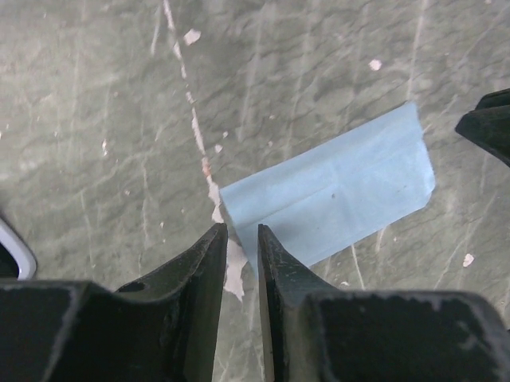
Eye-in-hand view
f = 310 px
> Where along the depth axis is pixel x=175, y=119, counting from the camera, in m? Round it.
roughly 0.17 metres
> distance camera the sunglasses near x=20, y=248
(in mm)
roughly 153 millimetres
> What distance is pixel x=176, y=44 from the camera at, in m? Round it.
roughly 0.16 metres
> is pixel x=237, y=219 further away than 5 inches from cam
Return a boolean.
true
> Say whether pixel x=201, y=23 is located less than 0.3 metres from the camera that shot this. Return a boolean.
true
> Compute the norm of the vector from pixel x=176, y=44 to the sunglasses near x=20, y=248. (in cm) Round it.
roughly 13 centimetres
